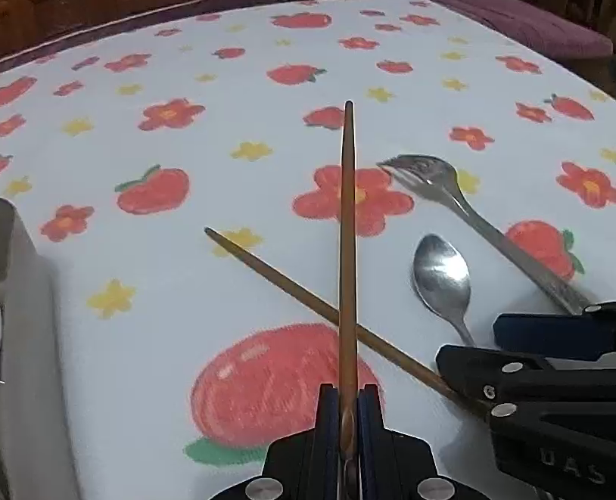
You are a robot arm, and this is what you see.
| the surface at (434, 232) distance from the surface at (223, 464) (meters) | 0.168 |
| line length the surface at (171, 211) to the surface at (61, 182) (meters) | 0.104 |
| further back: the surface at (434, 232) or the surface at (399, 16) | surface at (399, 16) |
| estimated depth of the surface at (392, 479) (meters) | 0.080 |
